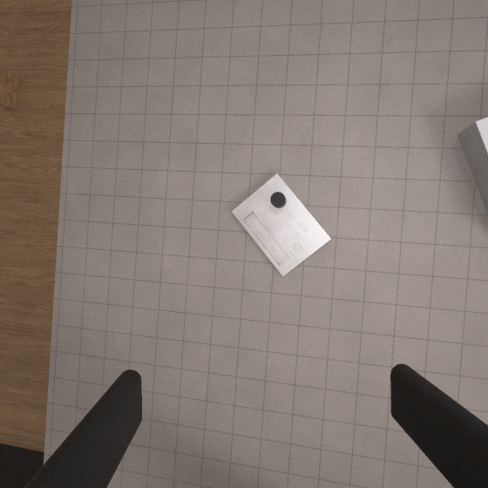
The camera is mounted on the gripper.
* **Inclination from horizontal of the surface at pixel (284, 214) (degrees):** 0
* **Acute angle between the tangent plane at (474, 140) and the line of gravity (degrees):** 0
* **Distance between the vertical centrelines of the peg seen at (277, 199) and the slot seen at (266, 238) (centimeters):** 4.7
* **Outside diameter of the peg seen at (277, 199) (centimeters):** 1.7
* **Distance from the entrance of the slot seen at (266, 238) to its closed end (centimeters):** 0.7
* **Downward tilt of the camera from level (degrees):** 80
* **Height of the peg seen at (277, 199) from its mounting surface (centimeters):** 1.8
